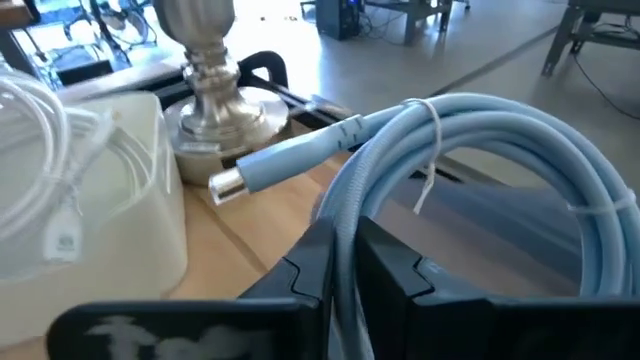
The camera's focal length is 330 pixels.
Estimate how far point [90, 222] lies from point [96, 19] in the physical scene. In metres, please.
3.651

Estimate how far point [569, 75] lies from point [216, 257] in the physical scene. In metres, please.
2.924

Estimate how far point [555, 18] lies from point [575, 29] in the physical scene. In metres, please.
1.296

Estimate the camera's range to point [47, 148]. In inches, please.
7.8

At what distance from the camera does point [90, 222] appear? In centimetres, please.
20.2

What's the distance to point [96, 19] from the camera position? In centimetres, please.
295.2

